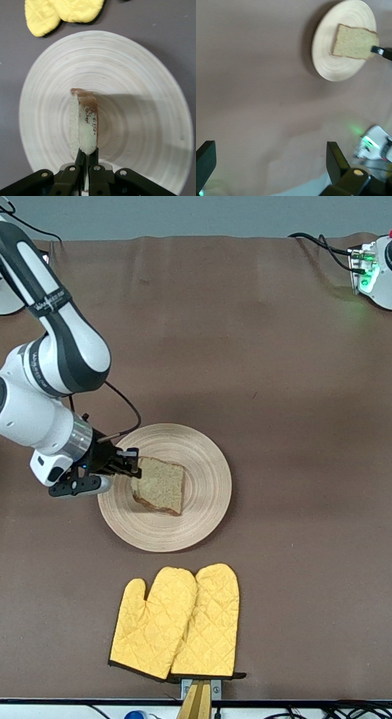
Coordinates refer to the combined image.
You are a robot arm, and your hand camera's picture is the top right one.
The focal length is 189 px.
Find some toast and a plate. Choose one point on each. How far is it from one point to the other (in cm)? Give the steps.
Toast: at (354, 42), depth ~ 71.0 cm
Plate: at (332, 62), depth ~ 72.2 cm
Difference in the image plane ~ 11.1 cm
Depth difference = 72.2 - 71.0 = 1.2 cm
Distance = sqrt(difference in the image plane**2 + depth difference**2) = sqrt(11.1**2 + 1.2**2) = 11.2 cm
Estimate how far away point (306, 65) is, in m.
0.69
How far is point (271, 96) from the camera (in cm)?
66.9
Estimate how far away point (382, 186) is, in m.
0.10
